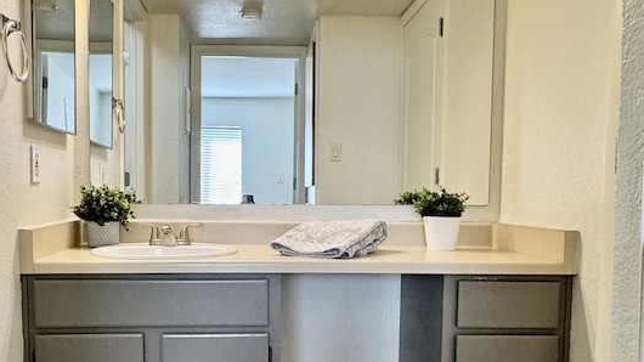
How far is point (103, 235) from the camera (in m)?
2.121
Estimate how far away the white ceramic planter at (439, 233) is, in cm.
213.3
